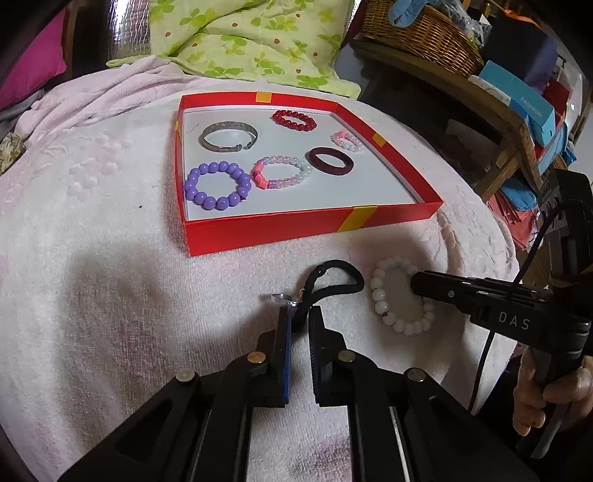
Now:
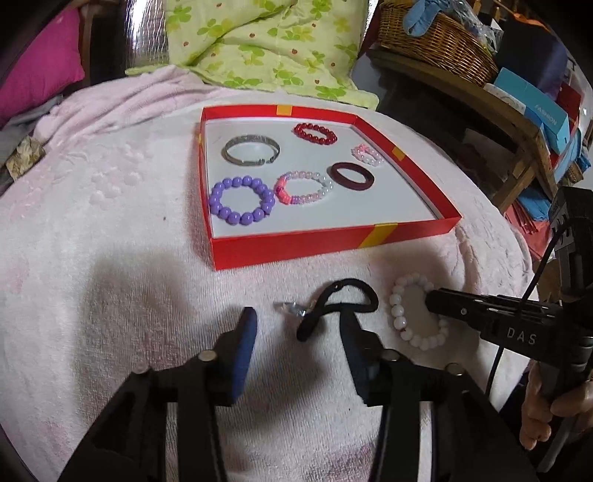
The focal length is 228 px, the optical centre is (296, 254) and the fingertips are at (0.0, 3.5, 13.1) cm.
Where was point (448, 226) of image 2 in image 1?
[429, 211]
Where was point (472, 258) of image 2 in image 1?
[454, 243]
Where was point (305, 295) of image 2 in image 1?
[283, 280]
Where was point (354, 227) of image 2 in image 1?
[332, 209]
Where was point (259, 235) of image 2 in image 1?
[232, 218]
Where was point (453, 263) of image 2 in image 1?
[436, 248]
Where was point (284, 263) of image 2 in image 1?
[260, 248]
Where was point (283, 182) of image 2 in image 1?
[260, 167]
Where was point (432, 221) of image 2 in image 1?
[413, 205]
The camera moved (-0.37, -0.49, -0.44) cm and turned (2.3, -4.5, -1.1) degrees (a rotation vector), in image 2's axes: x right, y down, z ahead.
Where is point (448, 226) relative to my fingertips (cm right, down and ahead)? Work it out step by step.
Same point in image 1: (429, 211)
Lens distortion: too large to triangulate
Estimated depth ≈ 21.9 cm
Right of the camera ≈ 17.6 cm
Down from the camera ≈ -3.2 cm
Offset = (right, down, depth) - fingertips = (17.6, -3.2, 21.9) - (0.0, 3.5, 13.1) = (17.6, -6.7, 8.8) cm
If I closed now, would that point be between the fingertips? no
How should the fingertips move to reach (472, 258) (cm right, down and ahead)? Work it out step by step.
Same point in image 1: (454, 243)
Lens distortion: too large to triangulate
Estimated depth ≈ 20.4 cm
Right of the camera ≈ 20.2 cm
Down from the camera ≈ 0.5 cm
Offset = (right, down, depth) - fingertips = (20.2, 0.5, 20.4) - (0.0, 3.5, 13.1) = (20.2, -3.0, 7.3) cm
If I closed now, would that point be between the fingertips? no
